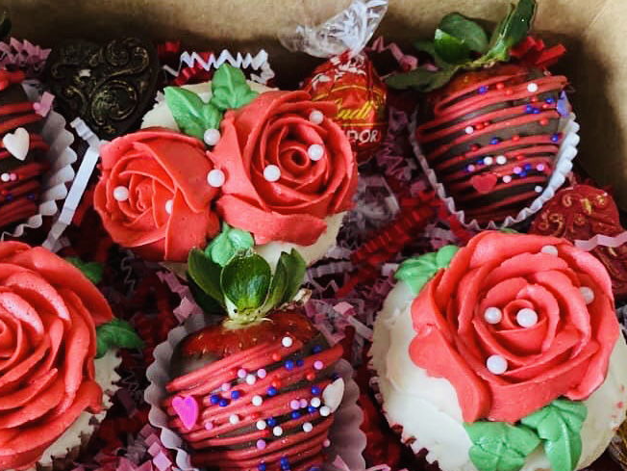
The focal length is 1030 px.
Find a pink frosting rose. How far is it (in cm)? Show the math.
Pixel: (515, 324)
Edges: (410, 347), (612, 304)
Span in pixels = sqrt((612 - 410)^2 + (347 - 304)^2) = 207 px
Real span ≈ 5.6 cm
Distance = focal length * real span / span in pixels = 1030 * 5.6 / 207 = 27.9 cm
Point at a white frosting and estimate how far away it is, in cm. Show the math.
Pixel: (443, 407)
Edges: (378, 379), (613, 436)
Span in pixels = sqrt((613 - 378)^2 + (436 - 379)^2) = 242 px
Real span ≈ 6.9 cm
Distance = focal length * real span / span in pixels = 1030 * 6.9 / 242 = 29.4 cm
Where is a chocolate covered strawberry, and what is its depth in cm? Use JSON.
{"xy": [255, 388], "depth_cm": 27.6}
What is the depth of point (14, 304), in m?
0.267
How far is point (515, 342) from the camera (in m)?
0.277
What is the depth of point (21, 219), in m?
0.326
